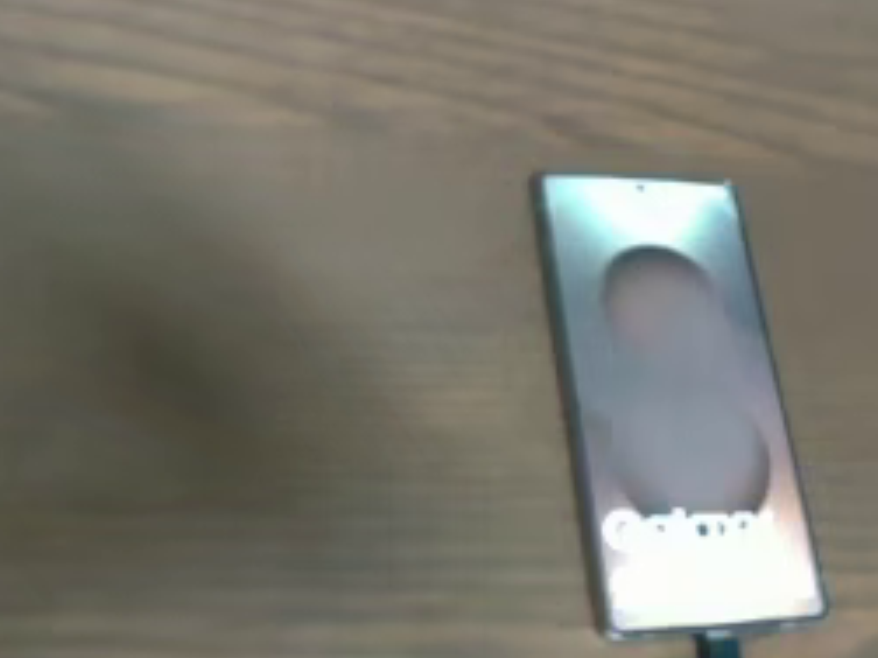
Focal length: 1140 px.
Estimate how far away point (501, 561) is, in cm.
34.1
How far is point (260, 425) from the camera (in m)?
0.332
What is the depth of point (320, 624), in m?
0.317
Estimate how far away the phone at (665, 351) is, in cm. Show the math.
True span ~ 15.9 cm
Opposite edges: (636, 181), (715, 632)
Apparent span = sqrt((715 - 636)**2 + (632 - 181)**2) = 458 px
Depth = focal length * true span / apparent span = 1140 * 15.9 / 458 = 39.6 cm
